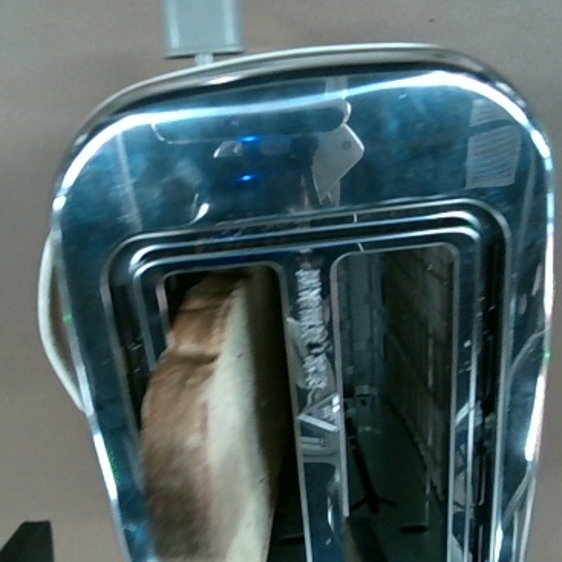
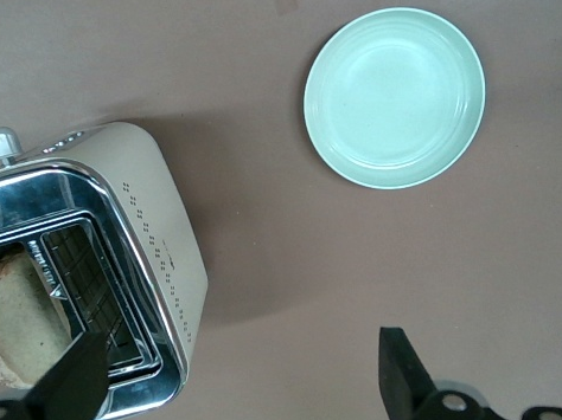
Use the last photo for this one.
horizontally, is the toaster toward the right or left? Left
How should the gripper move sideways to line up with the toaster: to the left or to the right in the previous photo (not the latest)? Right
